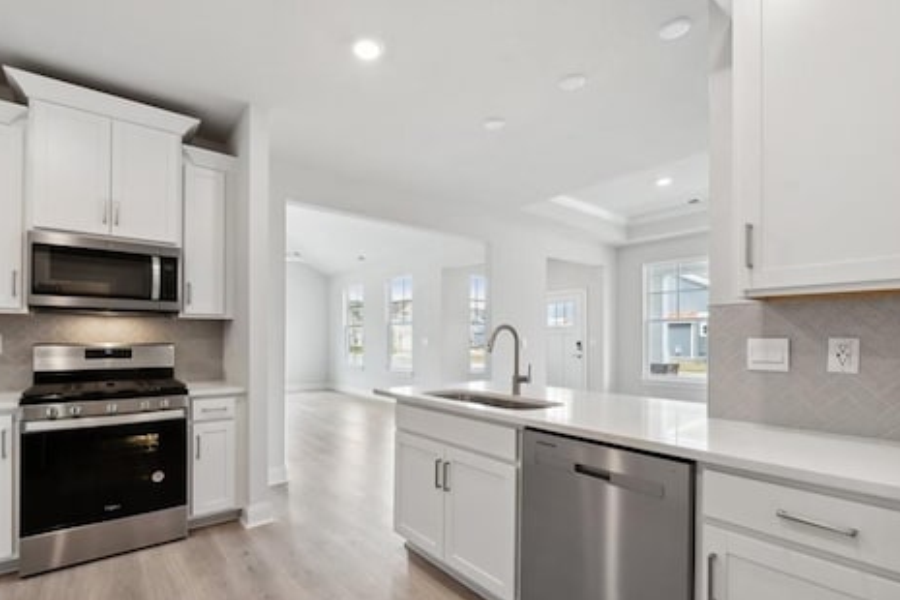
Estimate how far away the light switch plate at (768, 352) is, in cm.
172.9
